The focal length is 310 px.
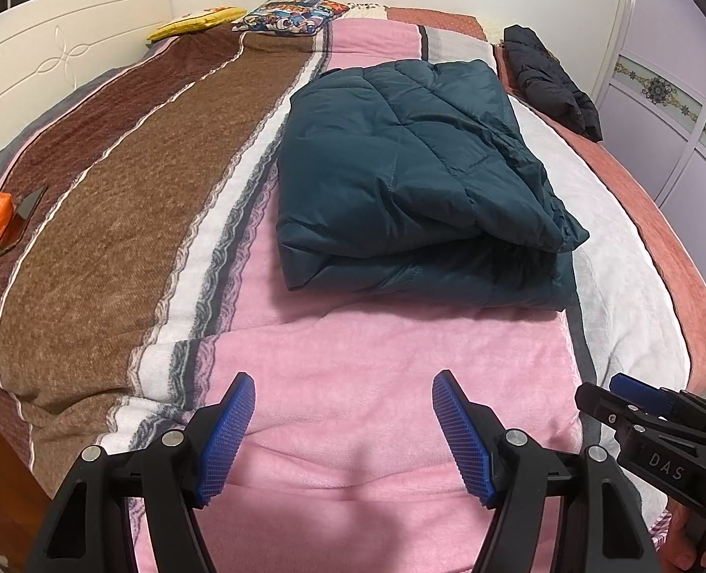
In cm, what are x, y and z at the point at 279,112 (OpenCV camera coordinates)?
(-12.0, -29.2, 44.4)

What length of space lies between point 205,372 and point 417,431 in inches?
6.40

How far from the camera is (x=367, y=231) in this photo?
19.6 centimetres

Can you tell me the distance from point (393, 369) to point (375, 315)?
0.155ft

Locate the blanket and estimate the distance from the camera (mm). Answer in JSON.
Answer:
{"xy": [346, 364], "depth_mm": 226}

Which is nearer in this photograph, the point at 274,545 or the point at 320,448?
the point at 274,545

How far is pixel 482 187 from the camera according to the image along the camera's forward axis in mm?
191

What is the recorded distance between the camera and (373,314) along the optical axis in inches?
9.88

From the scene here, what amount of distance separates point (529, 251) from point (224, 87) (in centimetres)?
67.6

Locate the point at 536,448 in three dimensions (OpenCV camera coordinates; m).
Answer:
(0.050, 0.043, 0.063)

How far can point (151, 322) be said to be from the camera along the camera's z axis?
0.715 feet

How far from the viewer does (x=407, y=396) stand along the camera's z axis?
0.719 ft

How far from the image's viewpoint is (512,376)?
23.3 cm

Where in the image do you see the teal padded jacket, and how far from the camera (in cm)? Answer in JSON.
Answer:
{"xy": [411, 176], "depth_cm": 18.8}

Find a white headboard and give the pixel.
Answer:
(45,72)

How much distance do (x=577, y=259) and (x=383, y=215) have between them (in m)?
0.314

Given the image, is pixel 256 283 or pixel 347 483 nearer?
pixel 347 483

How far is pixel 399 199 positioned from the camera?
18.4 centimetres

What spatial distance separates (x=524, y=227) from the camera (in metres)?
0.195

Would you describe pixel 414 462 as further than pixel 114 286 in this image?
No

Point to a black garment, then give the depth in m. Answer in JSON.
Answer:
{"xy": [551, 82], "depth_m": 0.755}
